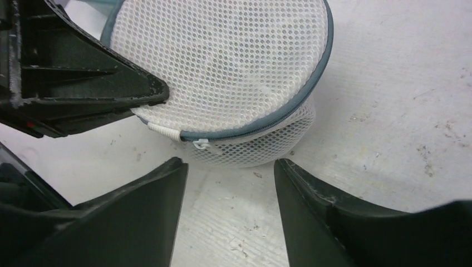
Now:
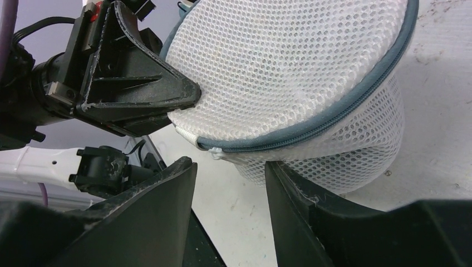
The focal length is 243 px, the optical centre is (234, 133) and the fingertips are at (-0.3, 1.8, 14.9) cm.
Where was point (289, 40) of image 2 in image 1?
[240, 39]
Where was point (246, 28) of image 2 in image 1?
[195, 23]
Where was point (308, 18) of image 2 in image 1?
[255, 21]
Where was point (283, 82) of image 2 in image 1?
[244, 77]
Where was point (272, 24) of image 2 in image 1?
[221, 22]
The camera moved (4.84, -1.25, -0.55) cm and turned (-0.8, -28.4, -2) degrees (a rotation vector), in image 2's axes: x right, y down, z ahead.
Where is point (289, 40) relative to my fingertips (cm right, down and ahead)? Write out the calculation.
In image 1: (240, 39)
Lens distortion: small
Without the rotation = (240, 39) rotated by (0.8, 28.4, 2) degrees = (378, 23)
Disparity in x = 378 - 289 = 89 px
Pixels from centre = 378 - 234 = 144 px
Depth = (focal length × move right - pixels from centre × move ahead) / disparity = (243 × 4.84 - 144 × (-0.55)) / 89 = (1176.12 - (-79.2)) / 89 = 1255.32 / 89 = 14.1 cm
Right of the camera = (x - centre x) × depth / focal length = (289 - 234) × 14.1 / 243 = 3.2 cm
Down from the camera = (y - centre y) × depth / focal length = (40 - 133) × 14.1 / 243 = -5.4 cm
Offset = (right, down, depth) - fingertips = (3.2, -5.4, 14.1) - (-0.3, 1.8, 14.9) = (3.5, -7.2, -0.8) cm
Between the fingers? no
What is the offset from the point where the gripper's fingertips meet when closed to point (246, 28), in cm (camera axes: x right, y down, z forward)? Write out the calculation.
In image 1: (195, 23)
Lens distortion: small
Without the rotation = (195, 23) rotated by (0.8, 28.4, 2) degrees = (323, 14)
Disparity in x = 323 - 246 = 77 px
Pixels from centre = 323 - 234 = 89 px
Depth = (focal length × move right - pixels from centre × move ahead) / disparity = (243 × 4.84 - 89 × (-0.55)) / 77 = (1176.12 - (-48.95)) / 77 = 1225.07 / 77 = 15.9 cm
Right of the camera = (x - centre x) × depth / focal length = (246 - 234) × 15.9 / 243 = 0.8 cm
Down from the camera = (y - centre y) × depth / focal length = (28 - 133) × 15.9 / 243 = -6.9 cm
Offset = (right, down, depth) - fingertips = (0.8, -6.9, 15.9) - (-0.3, 1.8, 14.9) = (1.1, -8.7, 1.0) cm
Between the fingers? no
